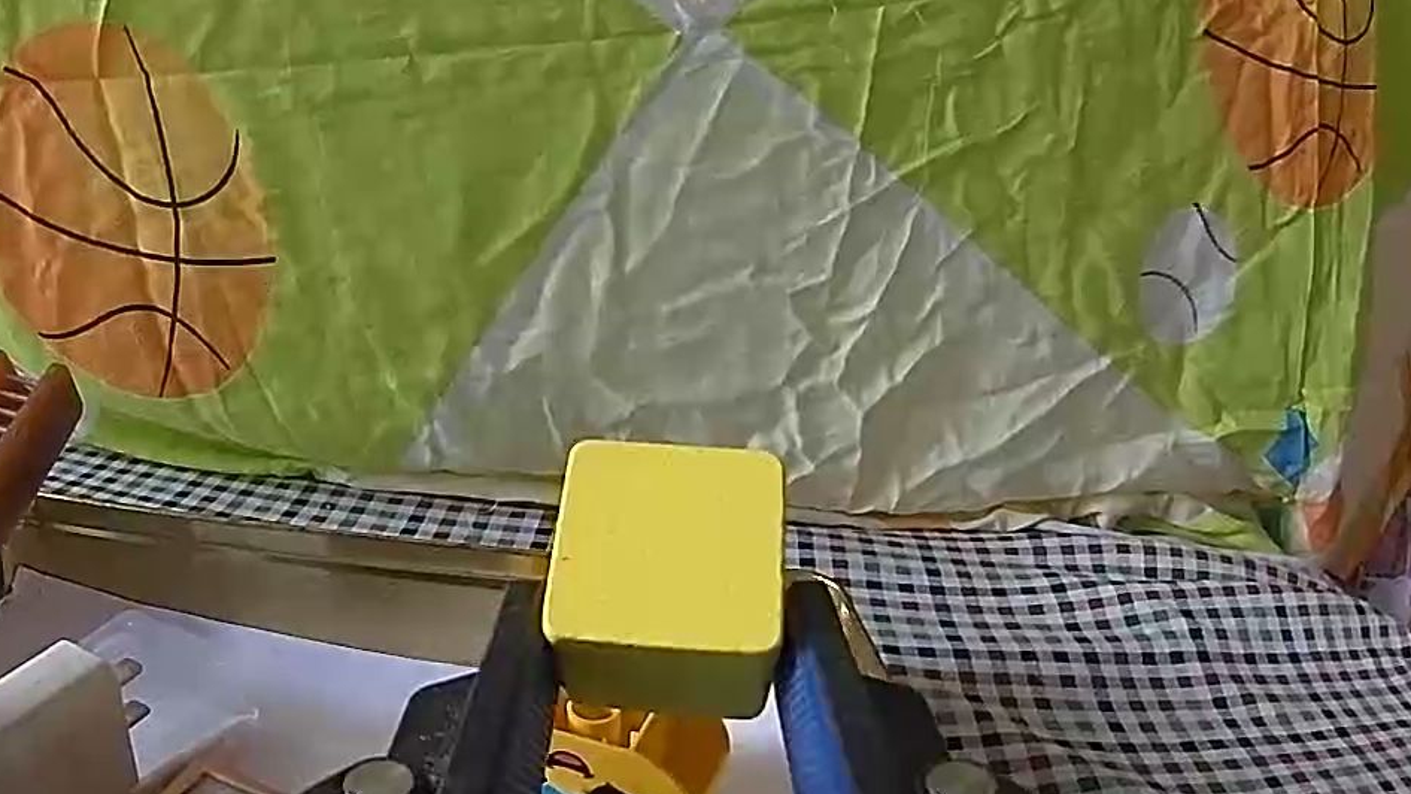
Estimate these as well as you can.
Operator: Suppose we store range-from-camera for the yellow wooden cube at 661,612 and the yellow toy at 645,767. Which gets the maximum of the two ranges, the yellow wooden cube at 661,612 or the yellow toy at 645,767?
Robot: the yellow toy
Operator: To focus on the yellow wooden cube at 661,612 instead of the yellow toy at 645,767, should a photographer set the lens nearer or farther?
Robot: nearer
